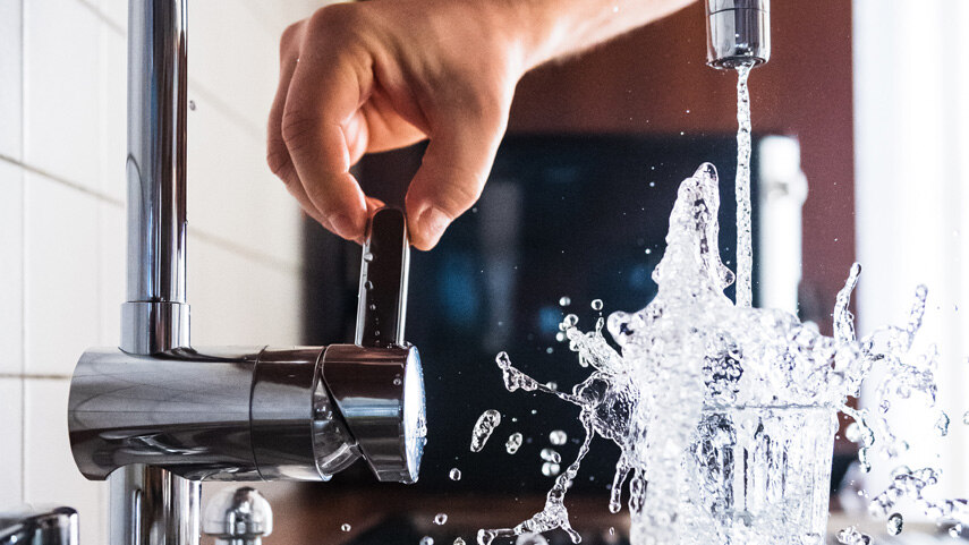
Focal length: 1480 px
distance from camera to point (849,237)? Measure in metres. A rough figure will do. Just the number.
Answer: 0.75
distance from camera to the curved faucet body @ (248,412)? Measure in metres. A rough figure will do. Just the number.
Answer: 0.54
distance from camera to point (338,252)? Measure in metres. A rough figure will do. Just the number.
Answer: 0.76
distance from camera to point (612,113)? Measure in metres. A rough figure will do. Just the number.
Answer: 0.76
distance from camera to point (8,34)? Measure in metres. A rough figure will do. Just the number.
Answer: 0.63
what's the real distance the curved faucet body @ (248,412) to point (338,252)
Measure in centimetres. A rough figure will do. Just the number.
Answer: 23
